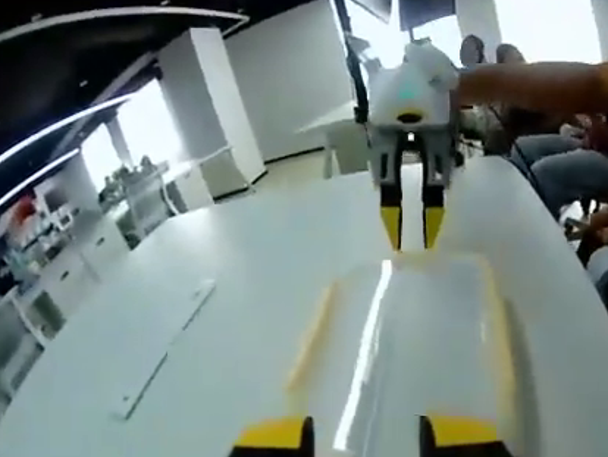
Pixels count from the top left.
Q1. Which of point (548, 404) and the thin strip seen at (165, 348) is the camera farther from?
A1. the thin strip seen at (165, 348)

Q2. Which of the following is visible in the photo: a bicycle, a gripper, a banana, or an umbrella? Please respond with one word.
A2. Gripper

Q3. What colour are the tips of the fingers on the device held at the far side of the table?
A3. Yellow, with some black

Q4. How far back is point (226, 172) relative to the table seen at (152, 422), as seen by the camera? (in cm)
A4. 394.7 cm

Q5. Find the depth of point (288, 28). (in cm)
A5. 434.8 cm

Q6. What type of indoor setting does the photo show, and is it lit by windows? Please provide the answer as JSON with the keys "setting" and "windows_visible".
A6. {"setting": "office or laboratory workspace", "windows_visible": true}

